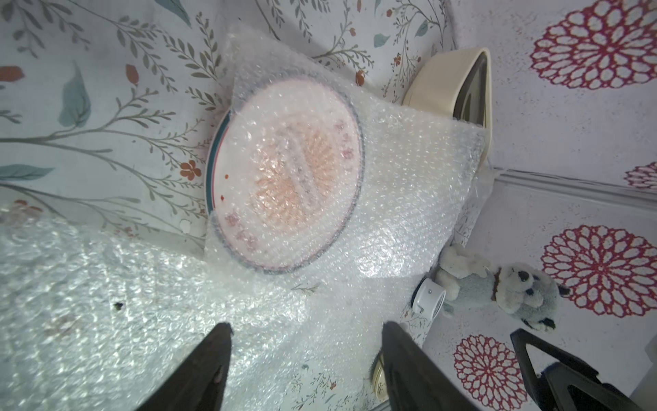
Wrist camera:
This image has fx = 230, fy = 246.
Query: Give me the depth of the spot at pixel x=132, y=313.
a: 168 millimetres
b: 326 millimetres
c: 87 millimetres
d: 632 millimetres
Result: a
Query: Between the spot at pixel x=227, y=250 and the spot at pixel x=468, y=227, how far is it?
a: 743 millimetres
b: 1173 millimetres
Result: a
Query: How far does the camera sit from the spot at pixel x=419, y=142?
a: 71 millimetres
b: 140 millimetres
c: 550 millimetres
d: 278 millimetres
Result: d
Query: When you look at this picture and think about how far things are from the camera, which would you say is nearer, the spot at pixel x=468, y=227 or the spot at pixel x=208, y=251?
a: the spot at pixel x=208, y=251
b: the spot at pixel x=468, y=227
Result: a
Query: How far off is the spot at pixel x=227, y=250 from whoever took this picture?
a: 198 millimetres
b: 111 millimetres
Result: a
